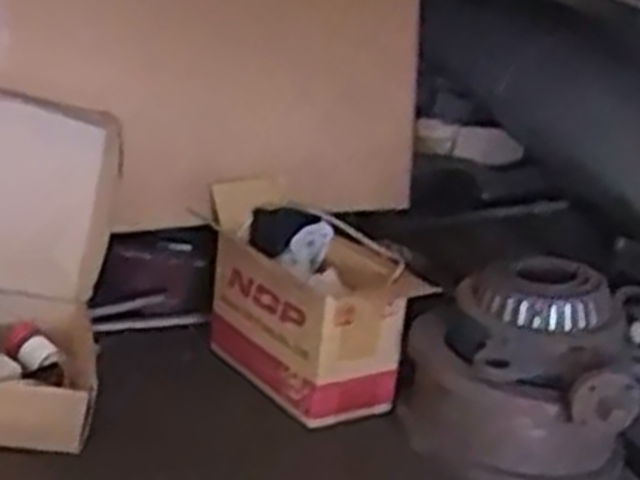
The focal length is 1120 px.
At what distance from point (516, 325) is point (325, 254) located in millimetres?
227

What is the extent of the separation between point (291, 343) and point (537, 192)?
0.671m

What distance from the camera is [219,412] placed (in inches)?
52.67

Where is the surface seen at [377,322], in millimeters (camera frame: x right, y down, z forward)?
(56, 81, 1120)

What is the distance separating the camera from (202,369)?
53.14 inches

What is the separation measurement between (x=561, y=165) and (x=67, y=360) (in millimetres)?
831

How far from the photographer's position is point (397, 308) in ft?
3.740

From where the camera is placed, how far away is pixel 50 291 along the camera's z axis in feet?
3.814

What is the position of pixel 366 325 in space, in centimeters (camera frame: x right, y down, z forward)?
(4.5, 8.4, 111.8)

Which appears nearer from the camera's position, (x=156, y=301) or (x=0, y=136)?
(x=0, y=136)

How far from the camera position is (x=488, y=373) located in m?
1.065

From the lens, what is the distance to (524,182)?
1.721 m

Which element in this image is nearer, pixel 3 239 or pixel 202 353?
pixel 3 239

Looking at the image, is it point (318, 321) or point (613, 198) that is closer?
point (318, 321)

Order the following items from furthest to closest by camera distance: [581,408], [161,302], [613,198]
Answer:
[613,198] > [161,302] > [581,408]

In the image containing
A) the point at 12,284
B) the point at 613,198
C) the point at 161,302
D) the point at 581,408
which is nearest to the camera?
the point at 581,408

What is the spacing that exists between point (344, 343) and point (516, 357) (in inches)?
6.40

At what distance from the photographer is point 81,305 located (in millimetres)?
1151

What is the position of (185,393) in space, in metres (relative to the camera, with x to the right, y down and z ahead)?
(-0.164, 0.187, 1.362)

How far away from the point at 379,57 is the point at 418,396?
396 millimetres

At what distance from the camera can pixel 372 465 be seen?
117.7 centimetres

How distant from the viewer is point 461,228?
1.452m

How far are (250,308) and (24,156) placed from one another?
0.294 m
